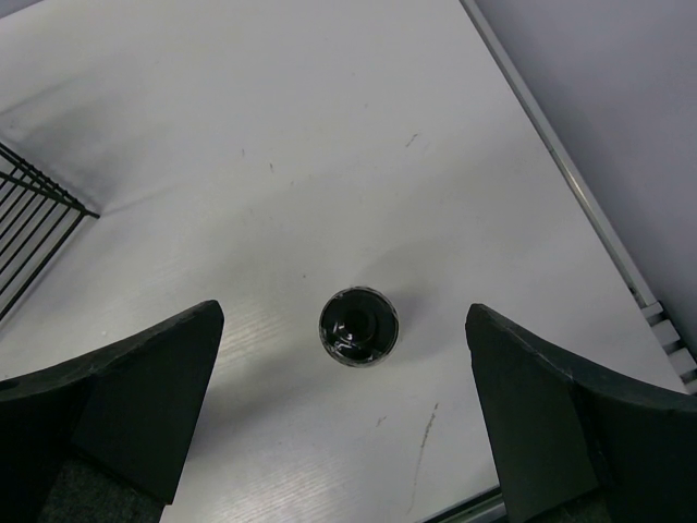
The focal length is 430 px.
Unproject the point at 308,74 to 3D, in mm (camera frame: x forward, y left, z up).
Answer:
(466, 53, 202)

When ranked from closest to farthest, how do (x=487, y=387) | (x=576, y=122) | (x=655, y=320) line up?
1. (x=487, y=387)
2. (x=655, y=320)
3. (x=576, y=122)

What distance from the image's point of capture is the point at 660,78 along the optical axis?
0.332m

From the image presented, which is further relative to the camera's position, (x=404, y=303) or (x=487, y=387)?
(x=404, y=303)

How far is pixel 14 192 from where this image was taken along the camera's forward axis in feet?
1.502

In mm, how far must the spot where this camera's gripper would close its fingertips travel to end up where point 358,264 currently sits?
276

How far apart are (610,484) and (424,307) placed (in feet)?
1.151

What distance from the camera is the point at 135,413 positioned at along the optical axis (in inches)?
3.77

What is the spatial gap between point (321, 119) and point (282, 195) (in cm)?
9.3

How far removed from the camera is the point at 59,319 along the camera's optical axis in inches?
17.03

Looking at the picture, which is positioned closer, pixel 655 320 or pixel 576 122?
pixel 655 320

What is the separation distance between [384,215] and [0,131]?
44.3cm

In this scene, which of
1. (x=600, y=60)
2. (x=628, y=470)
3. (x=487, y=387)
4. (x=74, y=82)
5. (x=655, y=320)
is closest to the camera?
(x=628, y=470)

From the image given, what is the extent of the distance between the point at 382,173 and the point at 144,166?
10.09 inches

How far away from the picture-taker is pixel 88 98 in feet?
1.567

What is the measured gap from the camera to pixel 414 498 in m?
0.383

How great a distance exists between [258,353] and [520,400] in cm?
34.9

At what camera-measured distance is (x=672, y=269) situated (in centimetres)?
39.7

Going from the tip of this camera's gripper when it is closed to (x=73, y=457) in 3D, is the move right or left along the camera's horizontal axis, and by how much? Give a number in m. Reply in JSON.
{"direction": "left", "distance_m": 0.046}

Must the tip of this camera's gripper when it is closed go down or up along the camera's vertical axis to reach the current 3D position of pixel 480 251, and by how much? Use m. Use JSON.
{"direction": "up", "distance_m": 0.027}

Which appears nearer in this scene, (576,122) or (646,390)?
(646,390)

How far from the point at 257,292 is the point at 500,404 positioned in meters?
0.343

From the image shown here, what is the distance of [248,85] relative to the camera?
1.535 feet

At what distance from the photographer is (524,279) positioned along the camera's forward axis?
0.413m

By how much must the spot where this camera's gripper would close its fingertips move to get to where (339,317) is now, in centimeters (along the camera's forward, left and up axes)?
(15.6, 0.8, -2.3)

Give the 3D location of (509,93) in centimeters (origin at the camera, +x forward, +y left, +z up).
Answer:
(44.8, -15.9, 17.5)

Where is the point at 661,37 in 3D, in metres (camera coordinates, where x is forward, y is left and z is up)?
(0.318, -0.228, 0.167)
